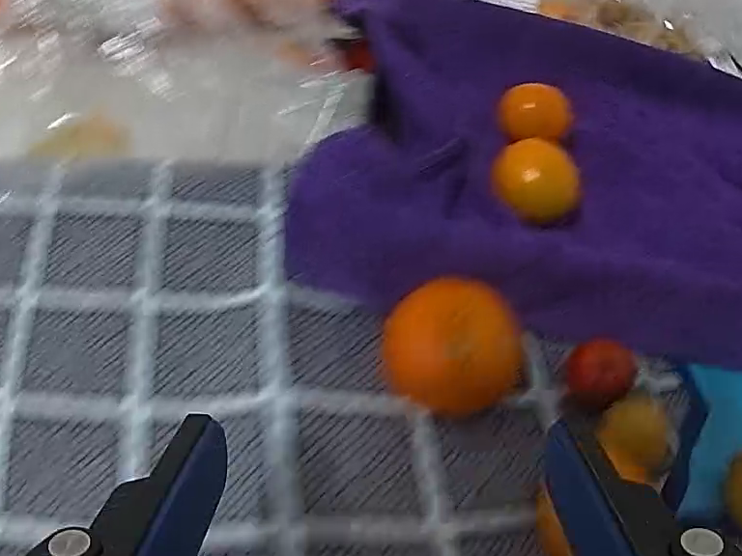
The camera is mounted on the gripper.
1. If you covered the half of the photo that does show the part of the purple towel @ (727, 240), which half would stay visible, right or left?
[A] right
[B] left
[B] left
2. Would lifting the purple towel @ (727, 240) straight up in the picture leave it on the right side of the image?
[A] no
[B] yes
[B] yes
